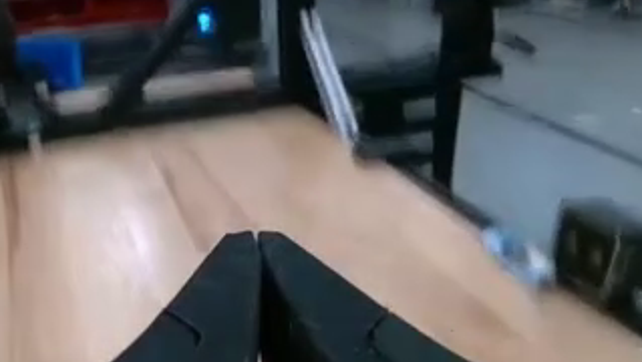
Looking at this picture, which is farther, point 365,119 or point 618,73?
point 618,73

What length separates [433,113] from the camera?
0.850 m

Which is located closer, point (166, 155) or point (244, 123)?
point (166, 155)

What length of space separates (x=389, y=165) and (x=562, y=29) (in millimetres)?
4652

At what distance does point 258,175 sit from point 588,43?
14.270 ft

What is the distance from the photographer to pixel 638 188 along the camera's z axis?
8.276 feet

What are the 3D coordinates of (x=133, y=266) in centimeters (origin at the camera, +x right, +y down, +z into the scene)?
(-13.1, 6.0, 44.5)

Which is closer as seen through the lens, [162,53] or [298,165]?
[298,165]

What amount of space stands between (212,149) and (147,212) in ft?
0.480

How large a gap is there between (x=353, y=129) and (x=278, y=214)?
0.647 ft

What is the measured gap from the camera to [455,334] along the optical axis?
1.276 feet

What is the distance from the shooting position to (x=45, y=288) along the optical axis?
1.360ft

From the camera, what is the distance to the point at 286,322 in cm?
8.3

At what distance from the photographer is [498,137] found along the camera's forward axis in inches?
117.62

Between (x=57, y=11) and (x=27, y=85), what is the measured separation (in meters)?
3.303

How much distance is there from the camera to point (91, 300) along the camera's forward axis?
40.5 centimetres

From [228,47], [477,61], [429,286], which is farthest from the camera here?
[228,47]

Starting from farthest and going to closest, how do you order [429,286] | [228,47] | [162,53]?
[228,47] → [162,53] → [429,286]

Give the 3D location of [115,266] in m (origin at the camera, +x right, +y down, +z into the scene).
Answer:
(-0.144, 0.061, 0.444)

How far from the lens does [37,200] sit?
53.7cm

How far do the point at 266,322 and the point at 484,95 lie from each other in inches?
141.25

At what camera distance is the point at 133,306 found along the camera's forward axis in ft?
1.319

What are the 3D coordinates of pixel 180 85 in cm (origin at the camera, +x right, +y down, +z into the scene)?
(-17.5, -11.8, 79.0)
